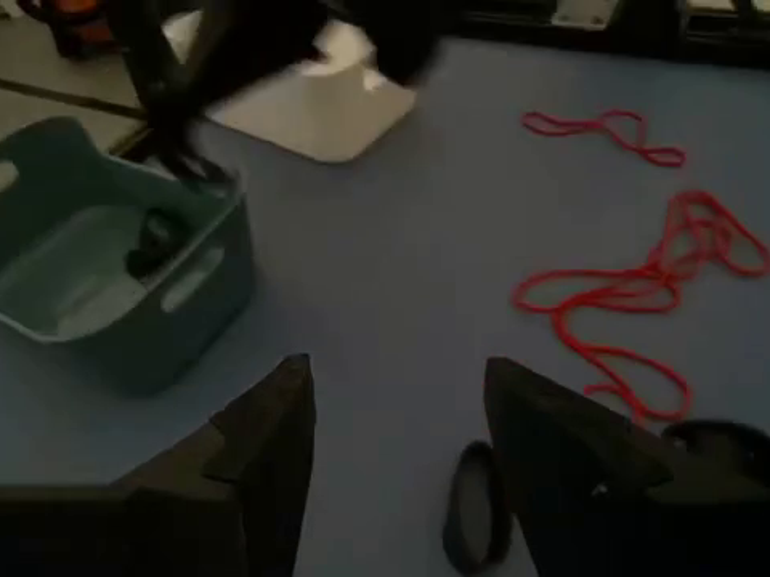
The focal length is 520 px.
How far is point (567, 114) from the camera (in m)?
0.432
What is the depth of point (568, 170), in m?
0.386
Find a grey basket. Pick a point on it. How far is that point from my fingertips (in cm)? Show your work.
Where the fingertips would meet: at (404, 383), depth ≈ 11.0 cm
Grey basket: at (20, 229), depth ≈ 37.2 cm
Forward = object depth − fingertip depth = 37.2 − 11.0 = 26.2 cm
Right of the fingertips ≈ -25.3 cm
Down from the fingertips ≈ -6.5 cm
Total distance = √(forward² + right² + down²) = √(26.2² + (-25.3)² + (-6.5)²) = 37.0 cm
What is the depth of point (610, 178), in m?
0.374
